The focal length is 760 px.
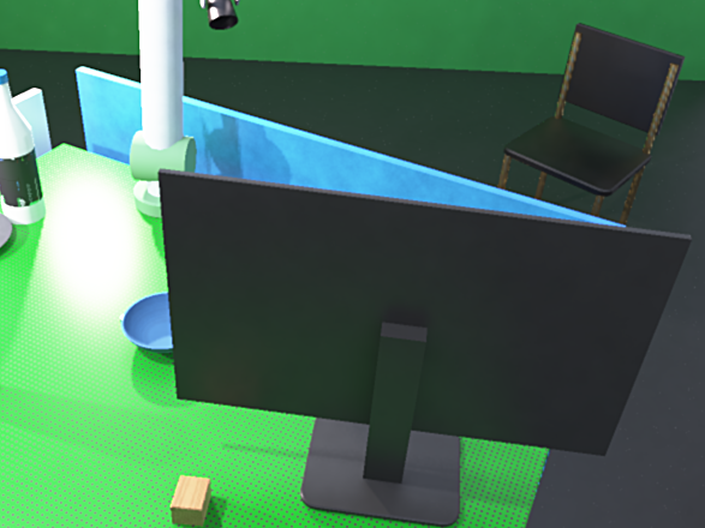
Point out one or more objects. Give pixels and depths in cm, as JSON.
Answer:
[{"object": "cup", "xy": [220, 9], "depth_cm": 184.4}, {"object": "block", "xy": [191, 501], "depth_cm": 100.8}]

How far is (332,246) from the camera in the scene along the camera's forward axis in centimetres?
88.1

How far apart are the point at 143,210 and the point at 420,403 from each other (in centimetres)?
80.2

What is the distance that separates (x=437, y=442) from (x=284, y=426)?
9.06 inches

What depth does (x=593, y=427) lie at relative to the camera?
1009 mm

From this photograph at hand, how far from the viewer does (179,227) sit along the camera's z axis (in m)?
0.890

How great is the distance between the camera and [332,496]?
1.058 metres

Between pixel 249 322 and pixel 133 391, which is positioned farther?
pixel 133 391

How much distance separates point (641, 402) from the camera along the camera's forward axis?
2473 mm

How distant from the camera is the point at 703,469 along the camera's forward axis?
2274 millimetres

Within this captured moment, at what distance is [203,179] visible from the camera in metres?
0.846

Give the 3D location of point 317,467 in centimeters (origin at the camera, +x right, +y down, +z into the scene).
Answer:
(-4.9, 28.6, 109.4)

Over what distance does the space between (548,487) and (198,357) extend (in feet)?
4.877

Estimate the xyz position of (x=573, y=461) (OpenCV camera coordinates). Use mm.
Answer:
(652, 582, 2266)

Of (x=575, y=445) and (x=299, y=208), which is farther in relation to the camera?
(x=575, y=445)

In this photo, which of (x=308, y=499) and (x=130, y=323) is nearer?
(x=308, y=499)

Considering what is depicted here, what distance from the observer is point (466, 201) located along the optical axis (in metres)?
1.485

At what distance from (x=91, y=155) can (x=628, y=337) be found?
128.0cm
